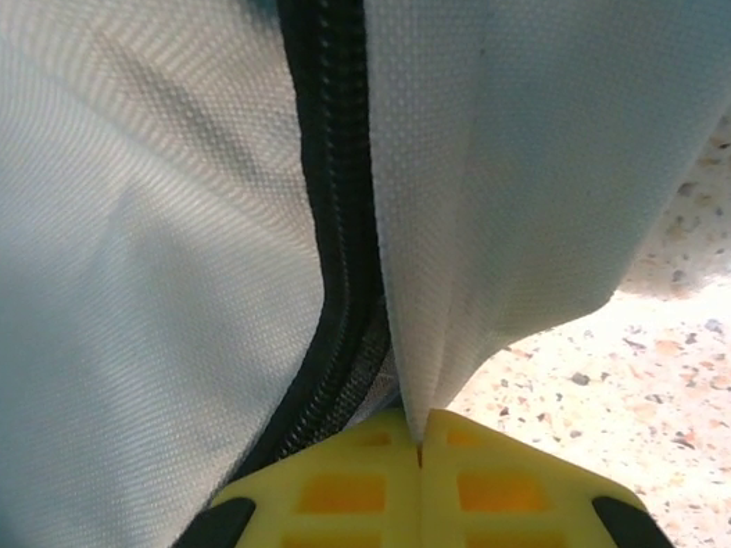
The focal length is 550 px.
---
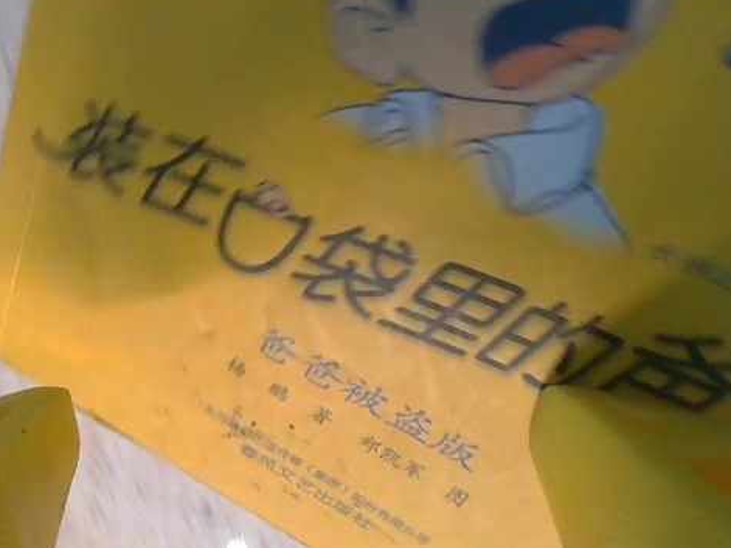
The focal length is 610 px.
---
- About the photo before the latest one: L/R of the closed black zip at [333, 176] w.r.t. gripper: Left
